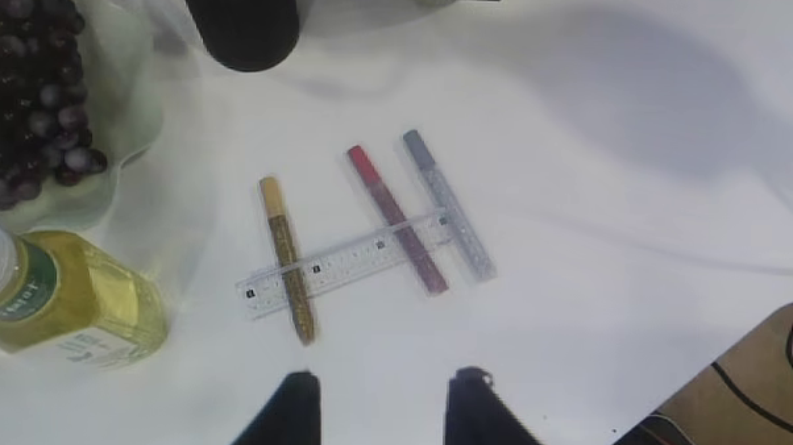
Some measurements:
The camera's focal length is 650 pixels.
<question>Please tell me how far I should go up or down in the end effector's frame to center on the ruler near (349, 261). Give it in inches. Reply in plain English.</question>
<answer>The gripper's vertical error to the ruler near (349, 261), expressed in its own frame, is 4.3 inches down.</answer>
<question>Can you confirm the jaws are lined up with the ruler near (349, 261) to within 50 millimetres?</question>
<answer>No.</answer>
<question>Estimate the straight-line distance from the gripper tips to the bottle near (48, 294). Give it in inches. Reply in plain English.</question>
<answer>Distance from the claw tips to the bottle near (48, 294) is estimated at 10.2 inches.</answer>
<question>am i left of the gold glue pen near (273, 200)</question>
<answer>No.</answer>
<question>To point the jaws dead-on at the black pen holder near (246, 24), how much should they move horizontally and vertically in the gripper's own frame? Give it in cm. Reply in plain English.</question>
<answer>The sideways and vertical offset from the gripper's axis to the black pen holder near (246, 24) is 9.4 centimetres to the left and 5.4 centimetres up.</answer>
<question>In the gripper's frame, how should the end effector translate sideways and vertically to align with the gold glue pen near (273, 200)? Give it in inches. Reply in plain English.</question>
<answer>To center the gold glue pen near (273, 200) on the tool axis, the gripper moves 3.1 inches to the left and 2.8 inches down.</answer>
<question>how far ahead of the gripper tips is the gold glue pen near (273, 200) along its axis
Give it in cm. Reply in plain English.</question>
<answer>Projected onto the approach axis, the distance from the fingertips to the gold glue pen near (273, 200) comes to 36.4 centimetres.</answer>
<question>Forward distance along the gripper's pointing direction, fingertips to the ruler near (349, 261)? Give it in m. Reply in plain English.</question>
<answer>Counting only the direction the gripper points, the ruler near (349, 261) is ahead of the jaw tips by 0.341 metres.</answer>
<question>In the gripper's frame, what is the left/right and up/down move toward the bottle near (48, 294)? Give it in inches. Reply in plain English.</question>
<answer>In gripper coordinates, pointing the fingers straight at the bottle near (48, 294) calls for a shift of 6.4 inches to the left and 2.6 inches down.</answer>
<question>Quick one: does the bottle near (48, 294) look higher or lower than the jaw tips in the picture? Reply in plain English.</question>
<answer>The bottle near (48, 294) is higher in the picture.</answer>
